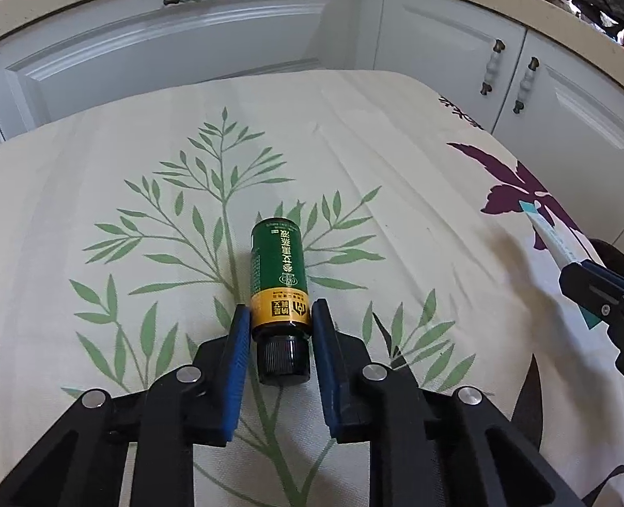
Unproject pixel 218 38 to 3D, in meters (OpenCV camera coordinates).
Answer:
(-0.162, -0.389, 0.459)

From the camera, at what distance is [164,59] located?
0.425 m

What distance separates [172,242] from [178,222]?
0.015 metres

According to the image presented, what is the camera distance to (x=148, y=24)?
0.362m

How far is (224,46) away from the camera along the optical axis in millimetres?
480

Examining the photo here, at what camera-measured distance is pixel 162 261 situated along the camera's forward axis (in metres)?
0.144

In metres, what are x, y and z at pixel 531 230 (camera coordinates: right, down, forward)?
(0.155, -0.013, 0.183)

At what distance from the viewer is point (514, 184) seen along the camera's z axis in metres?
0.215

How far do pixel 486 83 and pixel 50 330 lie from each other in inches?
26.49

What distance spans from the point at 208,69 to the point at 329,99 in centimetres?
37.0

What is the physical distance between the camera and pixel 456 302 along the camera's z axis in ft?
0.477

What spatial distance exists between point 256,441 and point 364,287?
83 mm

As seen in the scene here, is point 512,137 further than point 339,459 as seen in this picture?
Yes

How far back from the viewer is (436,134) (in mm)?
245

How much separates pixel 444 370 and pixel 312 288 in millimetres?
71

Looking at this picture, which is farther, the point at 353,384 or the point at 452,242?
the point at 452,242

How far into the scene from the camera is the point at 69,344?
0.110m

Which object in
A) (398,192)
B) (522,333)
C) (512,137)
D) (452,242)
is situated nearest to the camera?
(522,333)

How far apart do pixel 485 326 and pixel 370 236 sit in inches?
3.05

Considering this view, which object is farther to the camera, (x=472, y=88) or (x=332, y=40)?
(x=332, y=40)

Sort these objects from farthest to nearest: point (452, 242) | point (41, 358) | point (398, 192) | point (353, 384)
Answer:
point (398, 192) > point (452, 242) > point (41, 358) > point (353, 384)

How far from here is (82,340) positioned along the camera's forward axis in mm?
112

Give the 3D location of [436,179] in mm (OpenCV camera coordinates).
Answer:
(87, -49, 204)
